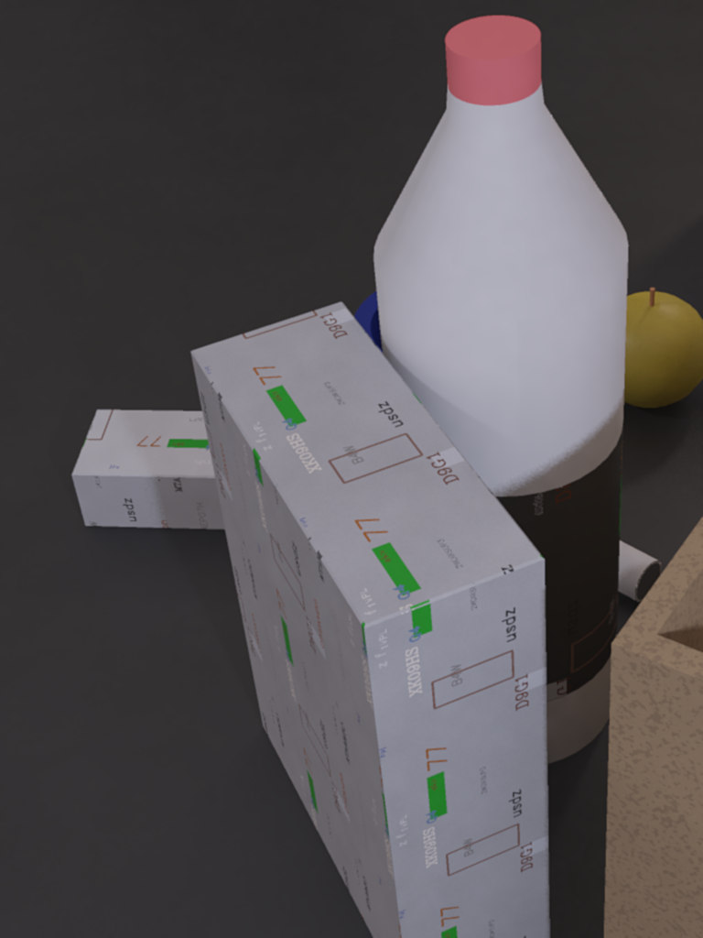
<question>Depth reading at point column 457, row 618?</question>
<answer>47.7 centimetres</answer>
<question>What's the distance from my viewpoint to the box seen at column 385, row 629?</question>
<answer>46.6 centimetres</answer>
<question>Tell me the distance between the bottle seen at column 521, row 340 and the box seen at column 385, row 629.</question>
<answer>11.9 centimetres</answer>
<question>How far away does the bottle seen at column 521, row 340 sit from the point where this was shot?</question>
<answer>53.0 centimetres</answer>
